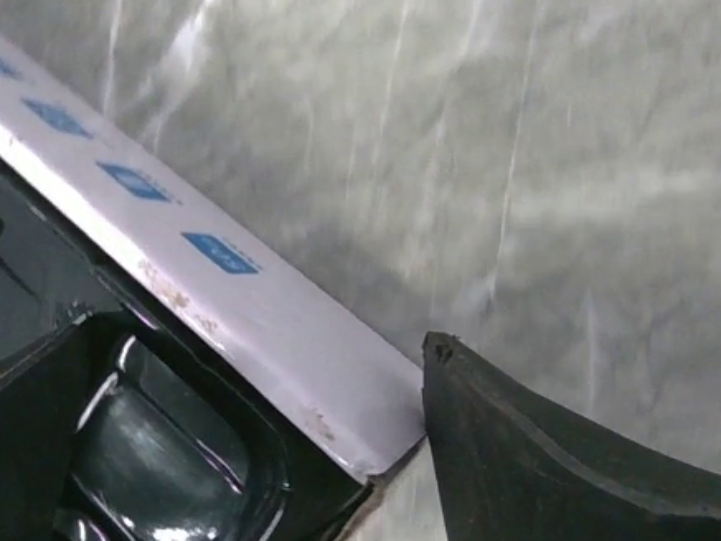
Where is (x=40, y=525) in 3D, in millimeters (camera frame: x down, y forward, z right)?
(44, 119, -56)

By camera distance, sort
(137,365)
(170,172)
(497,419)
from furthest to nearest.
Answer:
(170,172) → (137,365) → (497,419)

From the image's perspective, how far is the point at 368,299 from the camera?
0.181 metres

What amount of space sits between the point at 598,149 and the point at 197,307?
3.69 inches

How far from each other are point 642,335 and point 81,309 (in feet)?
0.392

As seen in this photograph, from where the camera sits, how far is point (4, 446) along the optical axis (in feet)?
0.338

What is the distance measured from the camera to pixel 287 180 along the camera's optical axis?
0.187 meters

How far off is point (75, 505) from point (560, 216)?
0.402 feet

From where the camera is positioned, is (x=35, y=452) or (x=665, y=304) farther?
(x=665, y=304)

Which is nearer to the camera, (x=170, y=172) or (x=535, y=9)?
(x=535, y=9)

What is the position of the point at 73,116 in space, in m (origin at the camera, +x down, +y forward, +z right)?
(-0.042, 0.184, -0.077)

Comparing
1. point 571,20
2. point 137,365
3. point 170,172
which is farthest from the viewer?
point 170,172

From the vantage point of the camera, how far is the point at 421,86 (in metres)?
0.175

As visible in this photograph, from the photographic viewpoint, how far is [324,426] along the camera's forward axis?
12.5 cm

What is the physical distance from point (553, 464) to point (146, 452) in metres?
0.087

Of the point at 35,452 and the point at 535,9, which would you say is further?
the point at 535,9

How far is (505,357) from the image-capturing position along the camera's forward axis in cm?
17.0

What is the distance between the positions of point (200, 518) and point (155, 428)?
0.019 metres

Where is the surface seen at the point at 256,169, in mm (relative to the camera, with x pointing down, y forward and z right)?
(-27, 190, -28)

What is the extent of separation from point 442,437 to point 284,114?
95mm

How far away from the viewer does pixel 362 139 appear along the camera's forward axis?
0.180 m

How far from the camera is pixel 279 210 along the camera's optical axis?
0.617ft

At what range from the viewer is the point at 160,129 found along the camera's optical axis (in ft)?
0.655
